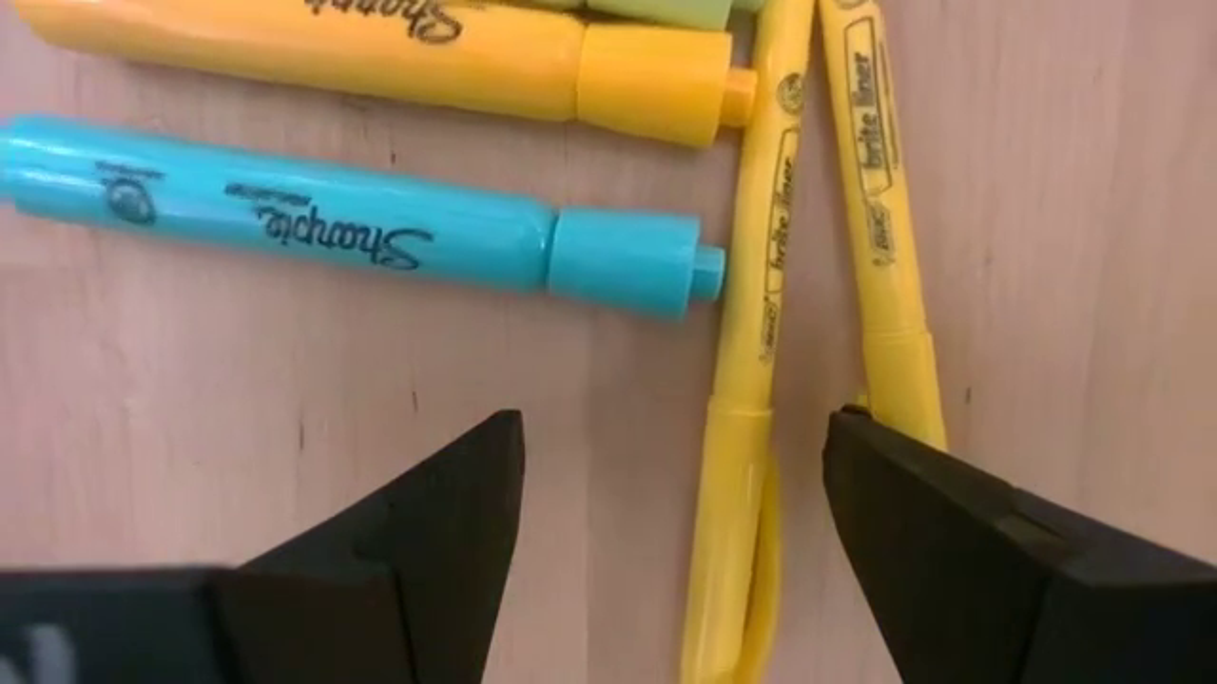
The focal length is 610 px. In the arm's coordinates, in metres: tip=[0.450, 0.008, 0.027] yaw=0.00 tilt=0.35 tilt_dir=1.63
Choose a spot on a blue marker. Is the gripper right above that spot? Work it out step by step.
Blue marker: pixel (128, 181)
Spot straight below the gripper: (659, 439)
Offset right in the picture ≈ -0.089 m
Offset up in the picture ≈ 0.045 m
Picture right, in the arm's axes = (cos(yaw), sin(yaw)) = (cos(0.00), sin(0.00)) = (1.000, 0.000)
Picture up, in the arm's axes = (-sin(yaw), cos(yaw)) = (0.000, 1.000)
Move = offset right × picture right + offset up × picture up = -0.089 × (1.000, 0.000) + 0.045 × (0.000, 1.000) = (-0.089, 0.045) m
Target = tip + move = (0.450, 0.008) + (-0.089, 0.045) = (0.361, 0.053) m
Length of the move = √((-0.089)² + 0.045²) = 0.100 m
Lined up (within 0.02 m)? 0.100 ≥ 0.02, so no
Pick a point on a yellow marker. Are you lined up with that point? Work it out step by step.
Yellow marker: pixel (898, 344)
Spot straight below the gripper: (659, 439)
Offset right in the picture ≈ 0.040 m
Offset up in the picture ≈ 0.019 m
Picture right, in the arm's axes = (cos(yaw), sin(yaw)) = (cos(0.00), sin(0.00)) = (1.000, 0.000)
Picture up, in the arm's axes = (-sin(yaw), cos(yaw)) = (0.000, 1.000)
Move = offset right × picture right + offset up × picture up = 0.040 × (1.000, 0.000) + 0.019 × (0.000, 1.000) = (0.040, 0.019) m
Target = tip + move = (0.450, 0.008) + (0.040, 0.019) = (0.490, 0.027) m
Length of the move = √(0.040² + 0.019²) = 0.044 m
Lined up (within 0.02 m)? 0.044 ≥ 0.02, so no
